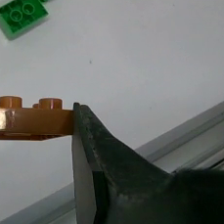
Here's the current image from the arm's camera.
Is the flat orange-brown lego at (x=30, y=118) in excess of 7.6 centimeters from the lens? -> yep
Taking 60 centimeters as the threshold, is the surface at (x=18, y=24) beyond it from the camera? -> nope
From this vantage point, how far off is the surface at (x=43, y=48)? (in centimeters) -> 41.1 centimeters
Quick one: depth of the surface at (x=60, y=25)? (in centimeters) -> 42.3 centimeters
